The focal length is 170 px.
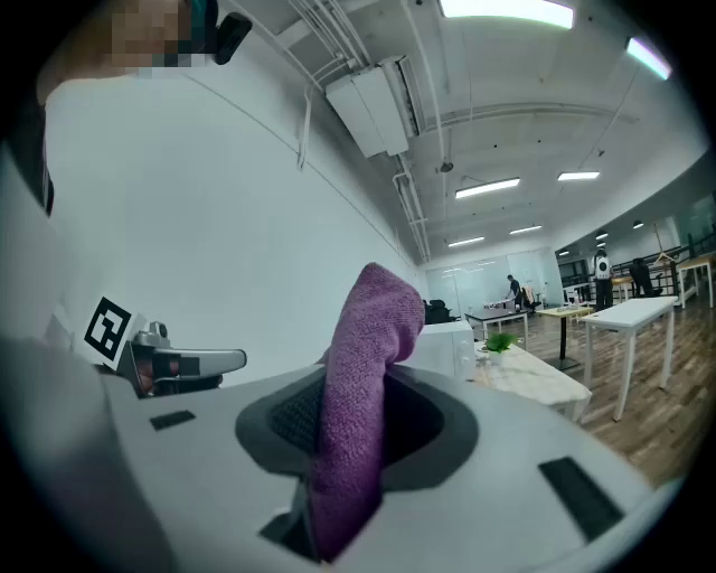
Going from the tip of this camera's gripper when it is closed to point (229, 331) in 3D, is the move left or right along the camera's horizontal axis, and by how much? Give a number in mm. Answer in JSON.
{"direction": "left", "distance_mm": 408}

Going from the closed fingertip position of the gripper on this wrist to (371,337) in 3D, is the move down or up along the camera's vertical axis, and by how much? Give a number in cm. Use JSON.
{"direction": "up", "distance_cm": 2.5}

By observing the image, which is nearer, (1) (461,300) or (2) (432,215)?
(2) (432,215)

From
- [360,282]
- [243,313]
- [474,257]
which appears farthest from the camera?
[474,257]

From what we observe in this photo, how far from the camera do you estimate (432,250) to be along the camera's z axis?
5601 millimetres

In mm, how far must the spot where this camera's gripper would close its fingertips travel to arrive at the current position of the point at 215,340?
538

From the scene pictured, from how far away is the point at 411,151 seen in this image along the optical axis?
232.3 cm

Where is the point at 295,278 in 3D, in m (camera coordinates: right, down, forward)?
(-0.296, -0.032, 0.782)

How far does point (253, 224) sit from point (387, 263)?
1.959 m

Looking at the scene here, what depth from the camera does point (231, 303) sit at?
483mm

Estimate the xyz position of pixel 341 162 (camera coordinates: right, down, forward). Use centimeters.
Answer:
(-16.9, -130.4, 157.4)

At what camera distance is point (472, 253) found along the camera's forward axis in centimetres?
487.3

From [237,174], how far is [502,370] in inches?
59.48

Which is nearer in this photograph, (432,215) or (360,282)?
(360,282)

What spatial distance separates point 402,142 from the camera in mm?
1505

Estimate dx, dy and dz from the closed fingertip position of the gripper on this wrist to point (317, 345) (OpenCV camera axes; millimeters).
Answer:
(-200, 258, 719)

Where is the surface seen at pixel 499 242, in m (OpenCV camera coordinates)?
(4.545, -1.360, 4.395)

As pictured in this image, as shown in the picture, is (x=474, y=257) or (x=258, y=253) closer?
(x=258, y=253)

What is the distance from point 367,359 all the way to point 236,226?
691 millimetres

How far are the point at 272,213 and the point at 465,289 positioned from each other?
226.51 inches

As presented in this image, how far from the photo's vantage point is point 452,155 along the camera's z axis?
2.364 metres

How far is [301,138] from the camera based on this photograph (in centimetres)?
89.2

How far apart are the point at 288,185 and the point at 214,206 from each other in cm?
46.1

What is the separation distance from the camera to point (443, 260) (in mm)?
5374

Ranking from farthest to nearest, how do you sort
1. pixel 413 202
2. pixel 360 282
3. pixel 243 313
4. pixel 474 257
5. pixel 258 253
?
1. pixel 474 257
2. pixel 413 202
3. pixel 258 253
4. pixel 243 313
5. pixel 360 282

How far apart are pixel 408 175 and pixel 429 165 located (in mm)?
1132

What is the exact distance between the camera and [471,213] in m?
4.363
